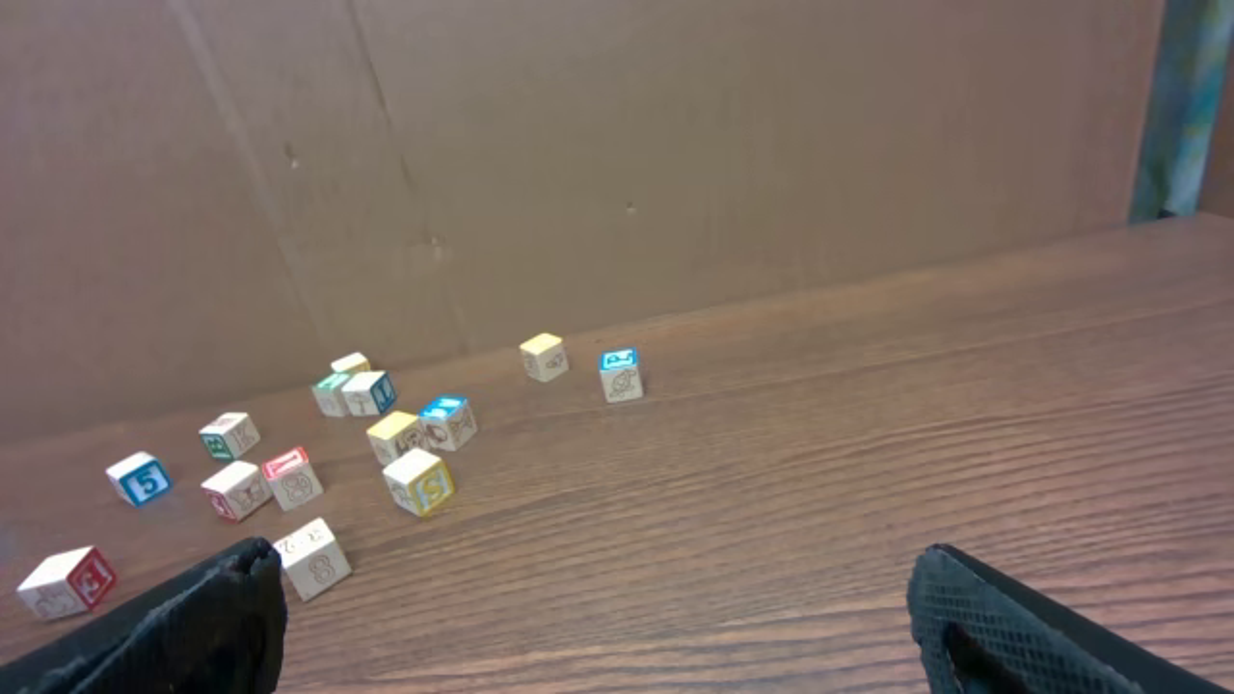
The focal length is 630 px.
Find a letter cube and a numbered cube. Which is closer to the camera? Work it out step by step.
Letter cube: at (290, 471), depth ≈ 45.1 cm
Numbered cube: at (139, 479), depth ≈ 50.8 cm
Comparison: 45.1 < 50.8
Closer: letter cube
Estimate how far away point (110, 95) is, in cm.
53.9
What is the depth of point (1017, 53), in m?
0.522
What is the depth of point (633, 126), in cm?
55.0
